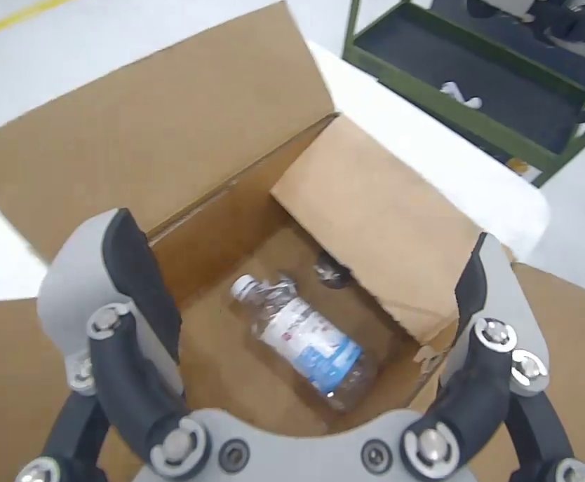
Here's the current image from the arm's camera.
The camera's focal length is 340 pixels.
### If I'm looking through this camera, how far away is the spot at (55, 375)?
207 mm

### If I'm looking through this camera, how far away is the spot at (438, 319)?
300 mm

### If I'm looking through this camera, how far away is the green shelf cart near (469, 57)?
956 mm

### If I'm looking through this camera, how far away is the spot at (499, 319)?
87 mm

